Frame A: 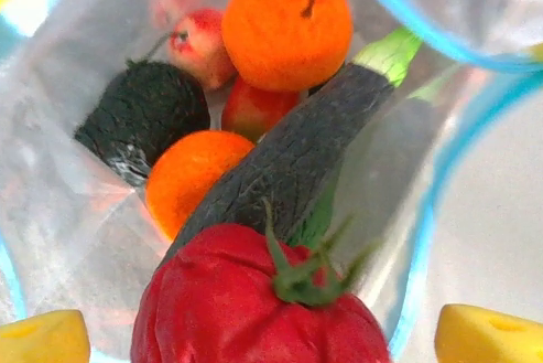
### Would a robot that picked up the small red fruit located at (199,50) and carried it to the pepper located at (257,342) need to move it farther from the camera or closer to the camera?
Closer.

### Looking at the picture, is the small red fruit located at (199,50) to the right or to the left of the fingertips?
Left.

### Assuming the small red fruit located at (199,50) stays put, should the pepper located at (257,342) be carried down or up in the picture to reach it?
Up.

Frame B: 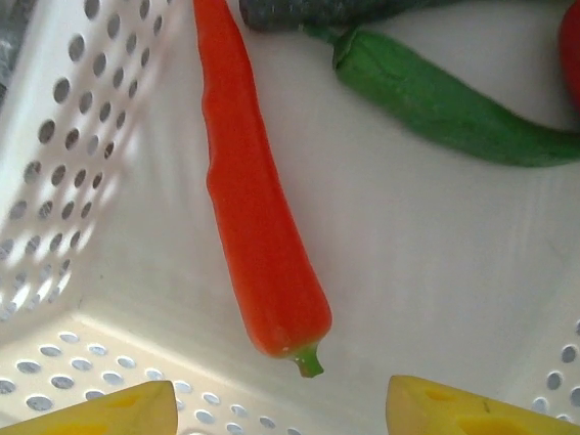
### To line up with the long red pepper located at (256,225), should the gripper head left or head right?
Left.

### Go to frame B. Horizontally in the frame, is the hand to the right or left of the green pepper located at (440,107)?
Left.

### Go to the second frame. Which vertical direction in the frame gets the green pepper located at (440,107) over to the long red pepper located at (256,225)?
Down.

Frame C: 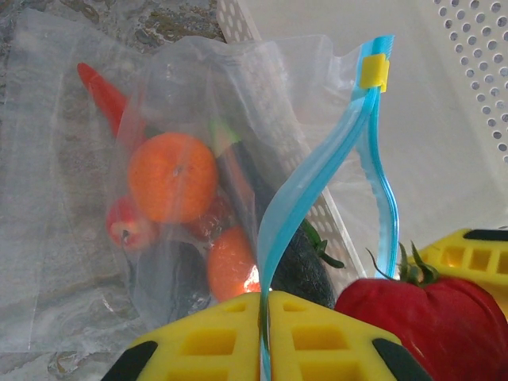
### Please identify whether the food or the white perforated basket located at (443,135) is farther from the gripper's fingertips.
The white perforated basket.

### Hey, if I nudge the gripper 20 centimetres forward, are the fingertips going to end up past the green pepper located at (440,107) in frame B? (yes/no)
Yes.

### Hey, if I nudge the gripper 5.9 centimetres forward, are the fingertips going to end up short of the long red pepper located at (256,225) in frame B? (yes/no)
Yes.

